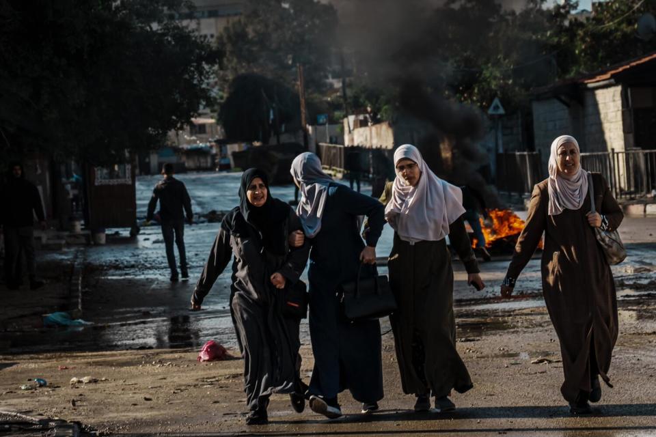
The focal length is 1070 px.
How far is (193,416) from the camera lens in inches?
257

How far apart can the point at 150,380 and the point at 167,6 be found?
26.1 metres

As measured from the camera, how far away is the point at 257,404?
617 centimetres

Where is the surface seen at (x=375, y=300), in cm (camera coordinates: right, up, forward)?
(27, -47, 615)

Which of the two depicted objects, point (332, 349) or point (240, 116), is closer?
point (332, 349)

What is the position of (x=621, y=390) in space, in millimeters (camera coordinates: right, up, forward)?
(1793, -1050, 6516)

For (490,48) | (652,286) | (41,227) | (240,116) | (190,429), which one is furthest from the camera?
(240,116)

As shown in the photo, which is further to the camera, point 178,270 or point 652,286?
point 178,270

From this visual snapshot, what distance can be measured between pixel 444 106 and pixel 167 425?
25.7 metres

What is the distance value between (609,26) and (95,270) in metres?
21.6

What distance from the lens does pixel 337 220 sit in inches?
253

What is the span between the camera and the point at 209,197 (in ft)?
126

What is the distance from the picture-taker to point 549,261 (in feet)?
20.3

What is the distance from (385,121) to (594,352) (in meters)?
39.6

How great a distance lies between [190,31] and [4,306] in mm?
17773

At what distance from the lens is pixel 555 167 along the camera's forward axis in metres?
6.10

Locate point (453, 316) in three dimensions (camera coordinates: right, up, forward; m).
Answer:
(0.74, -0.58, 6.26)

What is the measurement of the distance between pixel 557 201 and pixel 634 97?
2056 centimetres

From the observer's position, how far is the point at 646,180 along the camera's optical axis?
23188 millimetres

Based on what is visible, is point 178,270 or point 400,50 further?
point 400,50

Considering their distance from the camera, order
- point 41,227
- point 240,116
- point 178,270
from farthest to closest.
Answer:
1. point 240,116
2. point 41,227
3. point 178,270

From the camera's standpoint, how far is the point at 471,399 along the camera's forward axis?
6.57 meters

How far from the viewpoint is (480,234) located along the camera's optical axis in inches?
620
